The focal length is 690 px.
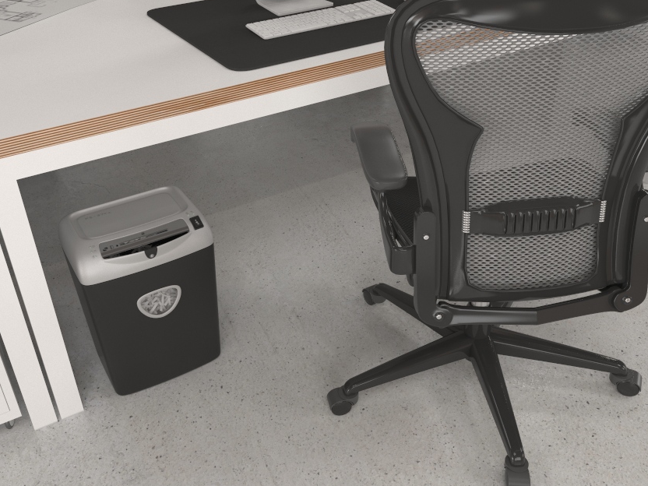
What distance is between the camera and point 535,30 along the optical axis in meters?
1.08

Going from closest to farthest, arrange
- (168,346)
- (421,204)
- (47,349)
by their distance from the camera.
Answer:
(421,204), (47,349), (168,346)

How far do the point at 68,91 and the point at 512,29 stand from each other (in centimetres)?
101

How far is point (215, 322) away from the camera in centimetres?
185

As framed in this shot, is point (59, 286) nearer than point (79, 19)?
No

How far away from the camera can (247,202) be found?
8.71 feet

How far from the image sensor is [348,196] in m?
2.67

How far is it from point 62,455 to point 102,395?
0.20 metres

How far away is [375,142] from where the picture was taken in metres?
1.49

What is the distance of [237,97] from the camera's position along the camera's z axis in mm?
1589

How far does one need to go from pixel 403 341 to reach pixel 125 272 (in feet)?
2.65

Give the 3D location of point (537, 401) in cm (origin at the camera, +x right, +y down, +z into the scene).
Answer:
(54, 40, 178)

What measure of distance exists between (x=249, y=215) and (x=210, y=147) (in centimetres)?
64

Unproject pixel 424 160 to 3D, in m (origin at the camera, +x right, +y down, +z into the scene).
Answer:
(0.18, -0.15, 1.27)

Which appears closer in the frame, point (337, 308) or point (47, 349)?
point (47, 349)

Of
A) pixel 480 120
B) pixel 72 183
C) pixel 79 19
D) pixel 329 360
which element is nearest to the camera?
pixel 480 120

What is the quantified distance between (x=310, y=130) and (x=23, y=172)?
192cm

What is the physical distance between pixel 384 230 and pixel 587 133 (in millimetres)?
423

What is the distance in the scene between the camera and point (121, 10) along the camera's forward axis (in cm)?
216

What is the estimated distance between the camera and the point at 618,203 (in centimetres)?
137

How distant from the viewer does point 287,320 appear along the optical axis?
6.77 ft

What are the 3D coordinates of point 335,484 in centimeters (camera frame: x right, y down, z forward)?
(3, 55, 158)

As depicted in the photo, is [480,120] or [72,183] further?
[72,183]
